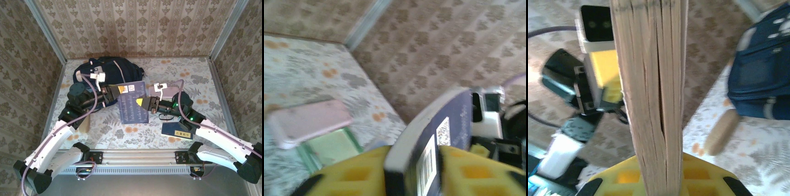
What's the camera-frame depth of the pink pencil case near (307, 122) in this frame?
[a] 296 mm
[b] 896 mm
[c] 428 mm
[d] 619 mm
[c] 428 mm

